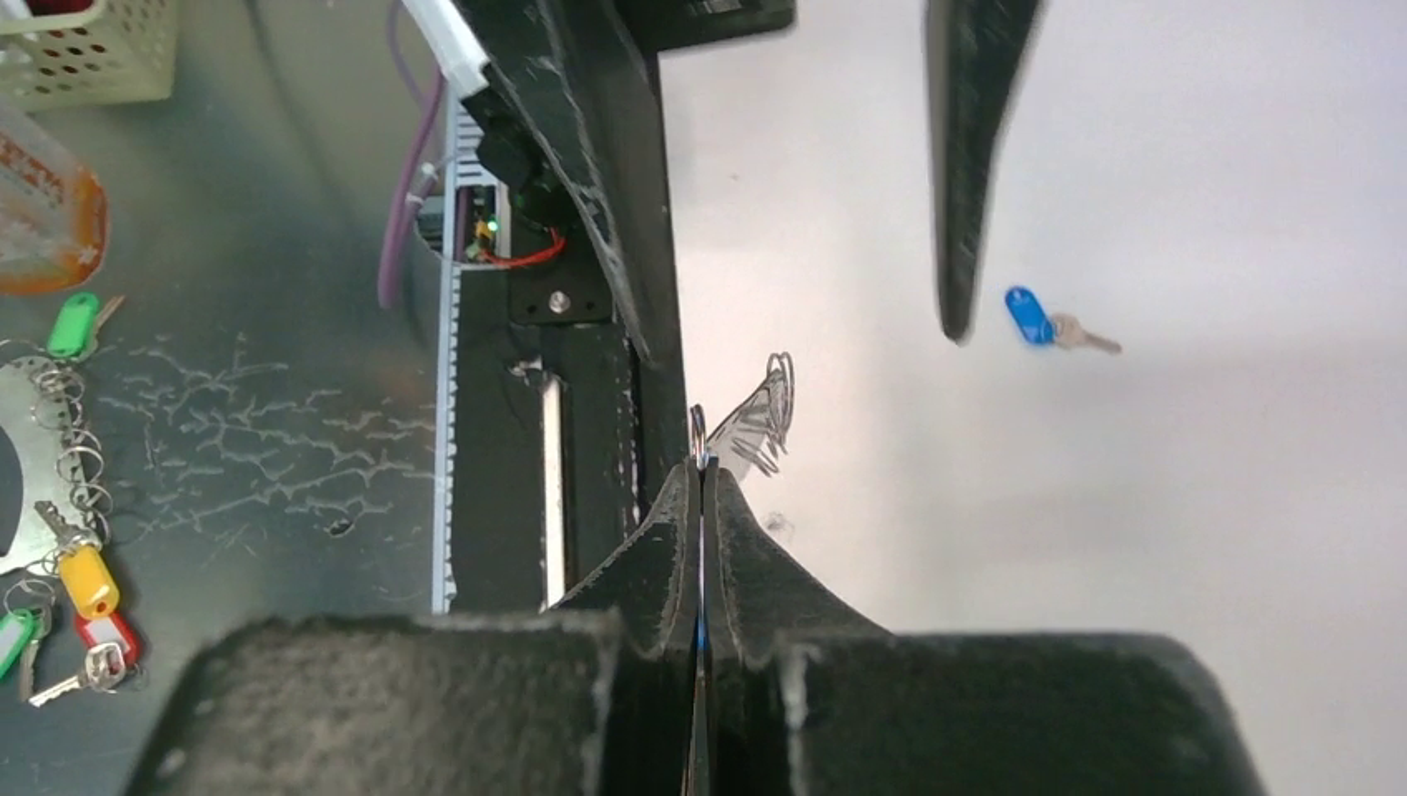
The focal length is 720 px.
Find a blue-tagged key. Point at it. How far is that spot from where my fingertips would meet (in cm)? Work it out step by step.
Where the fingertips would meet: pixel (701, 479), depth ≈ 14.9 cm
Blue-tagged key: pixel (1037, 330), depth ≈ 50.8 cm
Forward = object depth - fingertip depth = 50.8 - 14.9 = 35.9 cm
Right of the fingertips ≈ 23.6 cm
Down from the fingertips ≈ -6.5 cm
Distance = √(forward² + right² + down²) = √(35.9² + 23.6² + (-6.5)²) = 43.5 cm
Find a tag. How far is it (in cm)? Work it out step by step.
Pixel: (70, 335)
Edge pixels: (63, 356), (87, 293)
Apparent size = √((87 - 63)² + (356 - 293)²) = 67 px
Physical size ≈ 4.7 cm
Distance = focal length × physical size / apparent size = 720 × 4.7 / 67 = 50.5 cm
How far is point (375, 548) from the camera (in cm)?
44.0
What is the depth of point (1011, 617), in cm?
44.9
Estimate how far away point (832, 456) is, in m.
0.478
